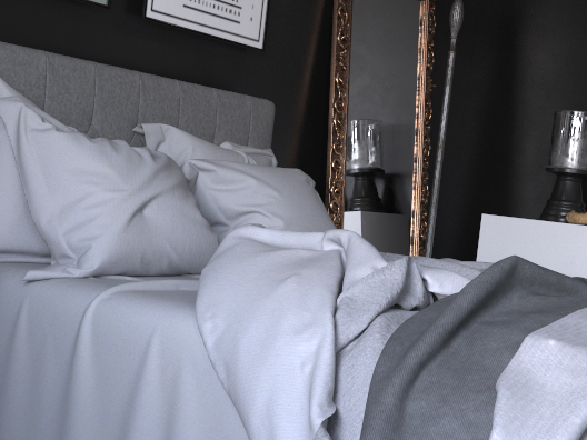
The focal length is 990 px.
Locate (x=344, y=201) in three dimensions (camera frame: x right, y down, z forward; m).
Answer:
(0.25, -0.09, 5.02)

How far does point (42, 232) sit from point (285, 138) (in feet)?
6.68

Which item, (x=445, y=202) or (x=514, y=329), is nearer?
(x=514, y=329)

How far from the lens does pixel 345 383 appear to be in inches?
81.5

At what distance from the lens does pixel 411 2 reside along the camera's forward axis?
5.57 metres

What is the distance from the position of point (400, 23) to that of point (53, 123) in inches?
109

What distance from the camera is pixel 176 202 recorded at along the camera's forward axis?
3163 millimetres

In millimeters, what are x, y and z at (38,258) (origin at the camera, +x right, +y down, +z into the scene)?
(-813, 122, 3102)

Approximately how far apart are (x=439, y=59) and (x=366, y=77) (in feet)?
3.08

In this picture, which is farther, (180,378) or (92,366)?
(92,366)

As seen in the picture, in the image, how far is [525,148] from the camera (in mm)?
6021

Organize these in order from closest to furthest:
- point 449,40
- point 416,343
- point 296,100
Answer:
point 416,343 < point 296,100 < point 449,40

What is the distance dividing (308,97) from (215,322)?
9.00ft

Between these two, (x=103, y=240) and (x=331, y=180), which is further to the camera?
(x=331, y=180)

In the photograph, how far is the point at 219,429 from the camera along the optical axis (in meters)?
2.34

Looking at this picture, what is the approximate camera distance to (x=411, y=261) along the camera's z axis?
7.96 feet

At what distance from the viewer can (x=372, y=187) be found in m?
5.29

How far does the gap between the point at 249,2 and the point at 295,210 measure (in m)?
1.23

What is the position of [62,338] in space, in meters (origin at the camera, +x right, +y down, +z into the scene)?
(-0.64, 0.33, 2.69)

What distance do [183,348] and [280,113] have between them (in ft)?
8.27

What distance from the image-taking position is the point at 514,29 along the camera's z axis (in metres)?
6.09

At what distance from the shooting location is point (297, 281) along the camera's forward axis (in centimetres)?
238

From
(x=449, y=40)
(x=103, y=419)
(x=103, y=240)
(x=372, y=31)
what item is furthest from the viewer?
(x=449, y=40)
